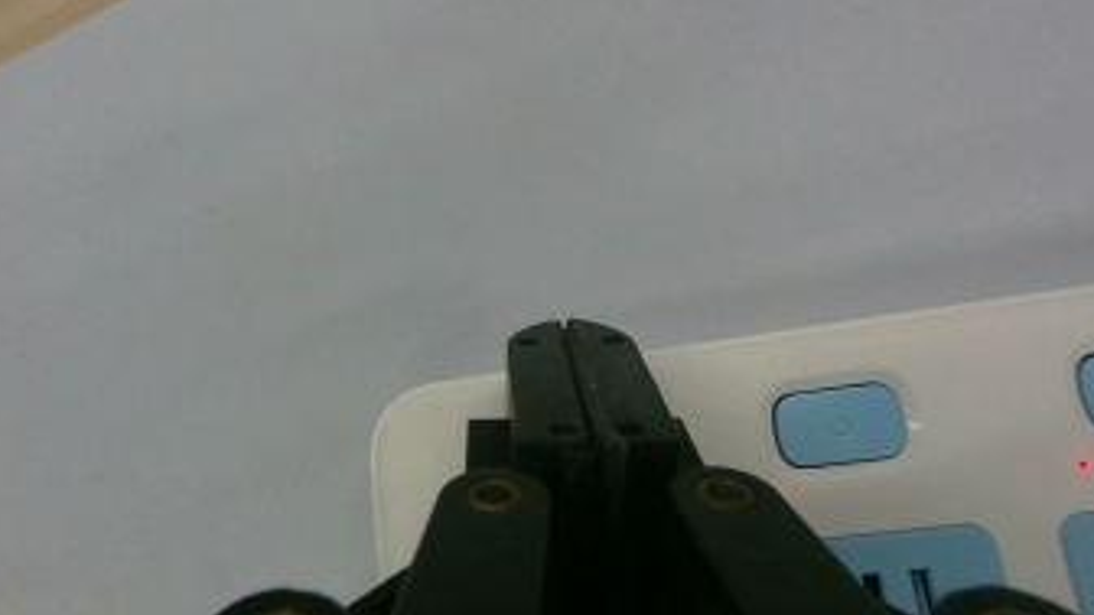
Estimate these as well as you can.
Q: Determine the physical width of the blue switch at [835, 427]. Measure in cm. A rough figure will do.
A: 1 centimeter
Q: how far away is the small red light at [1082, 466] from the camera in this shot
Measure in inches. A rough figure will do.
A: 4 inches
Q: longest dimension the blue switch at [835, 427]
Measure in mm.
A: 18 millimeters
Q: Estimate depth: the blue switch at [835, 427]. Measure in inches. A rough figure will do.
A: 4 inches
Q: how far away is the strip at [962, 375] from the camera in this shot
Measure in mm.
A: 102 millimeters
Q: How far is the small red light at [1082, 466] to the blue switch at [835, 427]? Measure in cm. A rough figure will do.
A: 3 centimeters
